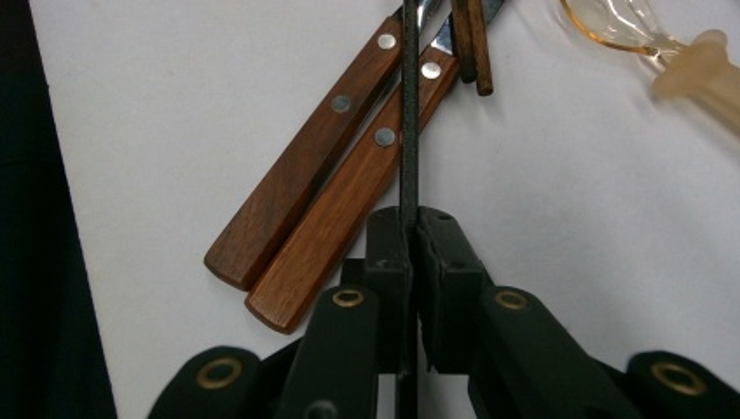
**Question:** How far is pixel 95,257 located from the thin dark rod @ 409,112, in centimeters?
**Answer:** 10.5 centimeters

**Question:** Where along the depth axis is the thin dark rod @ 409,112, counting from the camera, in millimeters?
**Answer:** 111 millimeters

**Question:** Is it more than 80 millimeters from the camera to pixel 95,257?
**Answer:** yes

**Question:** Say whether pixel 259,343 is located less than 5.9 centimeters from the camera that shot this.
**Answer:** no

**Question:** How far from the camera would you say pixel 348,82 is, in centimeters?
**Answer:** 11.8 centimeters

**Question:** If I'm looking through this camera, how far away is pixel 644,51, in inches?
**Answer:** 4.8 inches

